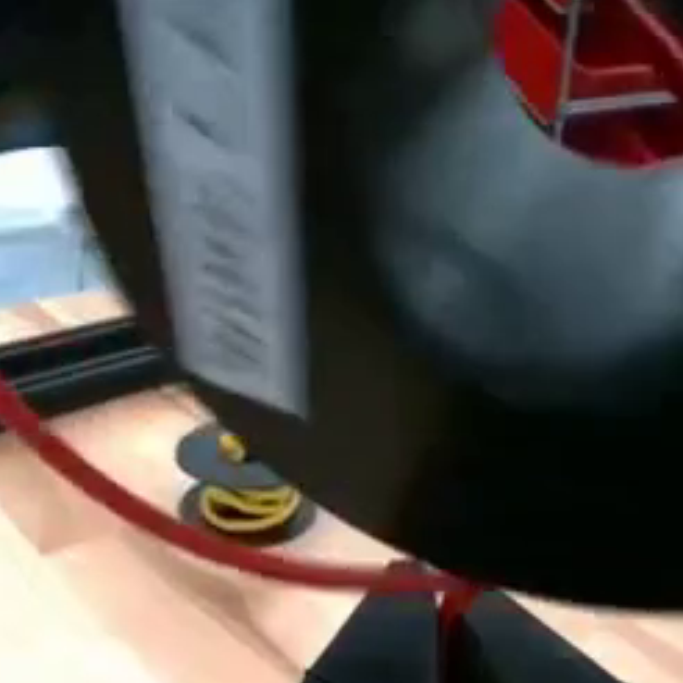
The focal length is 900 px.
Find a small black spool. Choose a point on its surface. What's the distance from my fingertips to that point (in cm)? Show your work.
Where the fingertips would meet: pixel (441, 605), depth ≈ 10.9 cm
Small black spool: pixel (242, 503), depth ≈ 42.3 cm
Forward = object depth - fingertip depth = 42.3 - 10.9 = 31.4 cm
Right of the fingertips ≈ -6.3 cm
Down from the fingertips ≈ 0.6 cm
Distance = √(forward² + right² + down²) = √(31.4² + (-6.3)² + 0.6²) = 32.0 cm
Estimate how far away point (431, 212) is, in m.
0.06
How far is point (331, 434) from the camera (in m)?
0.07
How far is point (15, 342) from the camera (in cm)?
56.3
